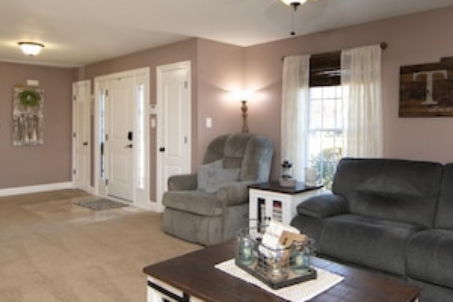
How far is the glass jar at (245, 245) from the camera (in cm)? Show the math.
Edges: (246, 228), (246, 266)
Real size ≈ 21.4 cm
Apparent size = 266 - 228 = 38 px
Focal length ≈ 400 px
Depth = focal length × real size / apparent size = 400 × 21.4 / 38 = 225.3 cm
